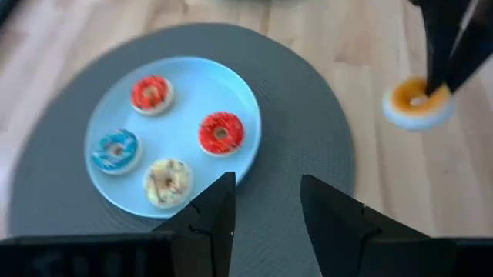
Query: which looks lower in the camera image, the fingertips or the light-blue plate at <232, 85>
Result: the fingertips
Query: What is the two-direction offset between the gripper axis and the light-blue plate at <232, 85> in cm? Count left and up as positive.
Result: (3.0, 1.9)
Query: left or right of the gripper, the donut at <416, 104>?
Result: right
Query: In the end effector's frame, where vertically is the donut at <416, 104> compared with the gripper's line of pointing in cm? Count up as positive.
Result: 2.1
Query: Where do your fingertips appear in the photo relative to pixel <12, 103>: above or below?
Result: below
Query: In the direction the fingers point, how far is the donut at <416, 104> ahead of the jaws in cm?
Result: 7.4
